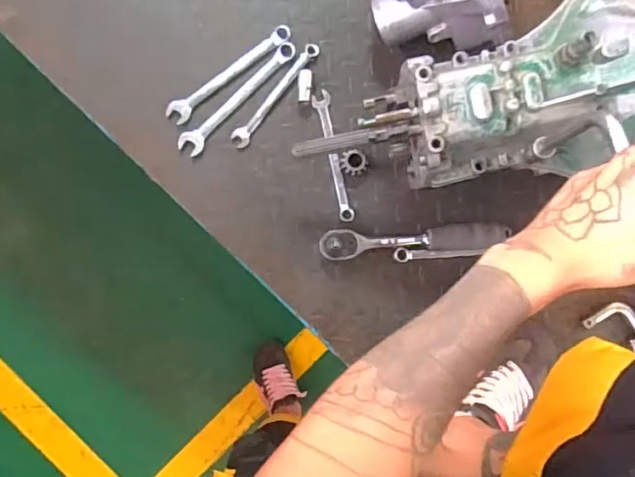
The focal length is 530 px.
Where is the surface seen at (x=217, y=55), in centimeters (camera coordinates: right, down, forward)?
(-13.4, -24.0, 72.3)

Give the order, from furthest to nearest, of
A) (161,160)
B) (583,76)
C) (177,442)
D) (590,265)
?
(177,442)
(161,160)
(583,76)
(590,265)

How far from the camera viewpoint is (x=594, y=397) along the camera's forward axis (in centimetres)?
45.8

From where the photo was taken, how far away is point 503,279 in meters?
0.334

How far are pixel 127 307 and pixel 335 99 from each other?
1017 mm

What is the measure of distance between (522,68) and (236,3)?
386mm

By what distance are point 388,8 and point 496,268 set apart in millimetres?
442

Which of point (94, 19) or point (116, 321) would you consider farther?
point (116, 321)

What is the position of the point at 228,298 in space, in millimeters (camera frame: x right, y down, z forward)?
(-247, 166, 1446)

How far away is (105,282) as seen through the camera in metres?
1.483

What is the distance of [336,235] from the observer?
684 mm

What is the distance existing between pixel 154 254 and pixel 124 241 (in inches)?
3.57

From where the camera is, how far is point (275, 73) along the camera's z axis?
0.716 meters

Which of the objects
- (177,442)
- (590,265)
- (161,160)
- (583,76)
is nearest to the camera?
(590,265)

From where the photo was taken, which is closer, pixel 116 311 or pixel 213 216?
pixel 213 216

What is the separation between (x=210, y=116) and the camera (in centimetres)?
70.5

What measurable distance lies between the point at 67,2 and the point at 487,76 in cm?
53.4

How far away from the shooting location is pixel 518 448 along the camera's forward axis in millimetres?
488

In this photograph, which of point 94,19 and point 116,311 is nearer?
point 94,19

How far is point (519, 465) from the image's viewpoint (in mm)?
478

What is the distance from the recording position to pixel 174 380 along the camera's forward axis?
144.2cm

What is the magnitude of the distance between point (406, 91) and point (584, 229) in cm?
28.1

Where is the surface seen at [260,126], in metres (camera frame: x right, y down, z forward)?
(-0.076, -0.145, 0.711)
